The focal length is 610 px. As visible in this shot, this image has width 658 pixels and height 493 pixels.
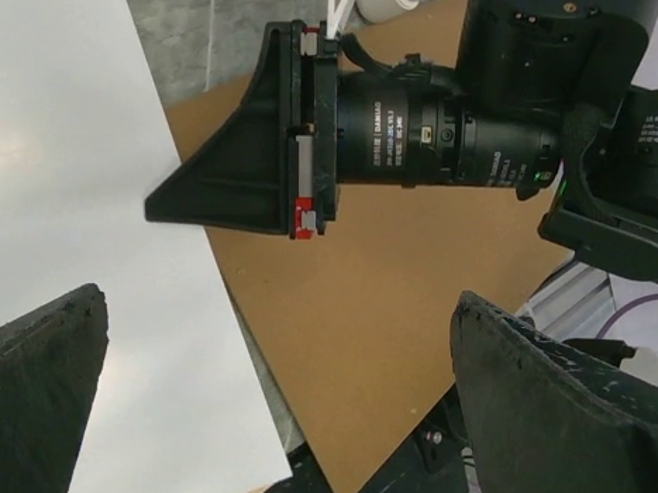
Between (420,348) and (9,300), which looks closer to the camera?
(9,300)

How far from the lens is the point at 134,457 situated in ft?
1.188

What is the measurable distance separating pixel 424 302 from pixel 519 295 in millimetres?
145

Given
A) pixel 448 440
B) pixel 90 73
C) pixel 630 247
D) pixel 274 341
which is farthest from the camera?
pixel 448 440

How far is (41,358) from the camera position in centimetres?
10.9

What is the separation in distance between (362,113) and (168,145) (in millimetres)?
160

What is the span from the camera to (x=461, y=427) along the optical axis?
1.780 ft

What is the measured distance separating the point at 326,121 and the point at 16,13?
7.72 inches

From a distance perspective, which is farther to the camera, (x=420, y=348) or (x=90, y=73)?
(x=420, y=348)

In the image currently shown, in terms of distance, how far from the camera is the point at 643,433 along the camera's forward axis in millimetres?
69

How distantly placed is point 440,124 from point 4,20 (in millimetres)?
243

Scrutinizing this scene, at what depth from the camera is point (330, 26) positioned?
0.270m

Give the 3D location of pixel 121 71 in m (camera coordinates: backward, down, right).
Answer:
(-0.365, -0.108, -0.127)

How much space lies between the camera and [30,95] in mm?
329

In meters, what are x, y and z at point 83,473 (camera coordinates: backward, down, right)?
(-0.342, 0.129, -0.140)

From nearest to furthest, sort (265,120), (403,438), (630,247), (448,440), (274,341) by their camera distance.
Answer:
(630,247), (265,120), (274,341), (403,438), (448,440)

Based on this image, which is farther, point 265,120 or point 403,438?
point 403,438

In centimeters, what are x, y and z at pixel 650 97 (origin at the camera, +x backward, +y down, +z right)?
(-26.7, -6.5, 14.0)

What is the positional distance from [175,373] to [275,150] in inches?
6.70

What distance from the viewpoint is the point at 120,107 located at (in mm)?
363

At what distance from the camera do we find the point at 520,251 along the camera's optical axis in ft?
2.056

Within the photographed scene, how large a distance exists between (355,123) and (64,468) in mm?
196

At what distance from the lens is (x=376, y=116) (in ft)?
0.903
